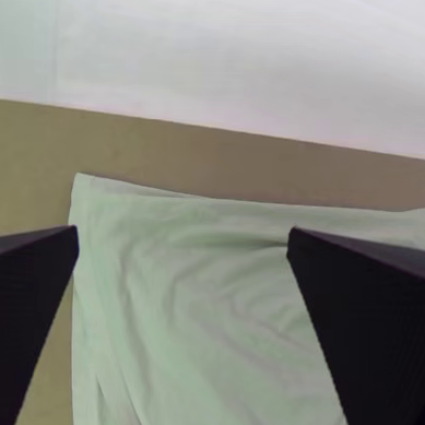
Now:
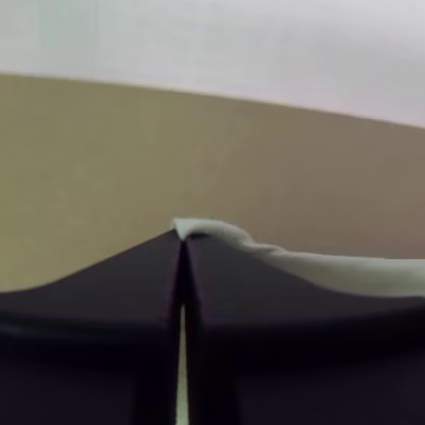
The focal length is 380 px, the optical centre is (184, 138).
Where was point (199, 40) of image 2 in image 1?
[161, 69]
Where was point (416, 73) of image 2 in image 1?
[397, 104]
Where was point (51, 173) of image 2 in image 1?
[2, 231]
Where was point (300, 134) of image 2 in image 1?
[262, 176]
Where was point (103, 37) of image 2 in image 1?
[58, 64]
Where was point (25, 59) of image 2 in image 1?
out of view
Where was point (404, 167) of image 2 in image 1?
[368, 212]
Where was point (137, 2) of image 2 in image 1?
[93, 30]
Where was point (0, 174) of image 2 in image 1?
out of view
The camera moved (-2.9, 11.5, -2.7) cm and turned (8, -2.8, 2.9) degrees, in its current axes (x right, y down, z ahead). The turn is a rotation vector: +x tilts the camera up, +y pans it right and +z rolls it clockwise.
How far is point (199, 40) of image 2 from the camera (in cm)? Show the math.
In image 1: (161, 69)
Lens distortion: small
Without the rotation = (161, 69) rotated by (-8, 2.8, -2.9) degrees = (178, 124)
Parallax in y = 124 - 40 = 84 px
Pixels from centre = 124 - 138 = -14 px
Depth = (focal length * move down - pixels from centre * move ahead) / parallax = (380 * 11.5 - (-14) * (-2.7)) / 84 = (4370 - 37.8) / 84 = 4332.2 / 84 = 51.6 cm
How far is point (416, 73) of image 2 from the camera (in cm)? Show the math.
In image 1: (397, 104)
Lens distortion: too large to triangulate
Depth ≈ 56.1 cm
